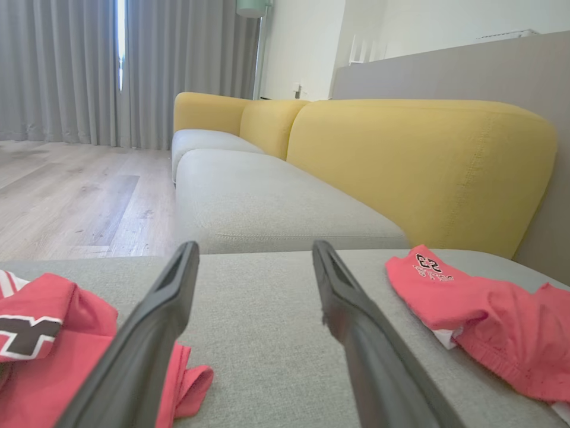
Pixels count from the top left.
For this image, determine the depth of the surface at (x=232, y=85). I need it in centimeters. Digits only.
339
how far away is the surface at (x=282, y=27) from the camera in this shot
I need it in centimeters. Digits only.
266
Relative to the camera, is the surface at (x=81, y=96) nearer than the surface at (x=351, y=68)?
no
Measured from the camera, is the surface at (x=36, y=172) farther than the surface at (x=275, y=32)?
no
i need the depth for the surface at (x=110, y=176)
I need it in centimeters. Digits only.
199
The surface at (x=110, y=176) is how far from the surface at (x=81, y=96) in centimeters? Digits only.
157
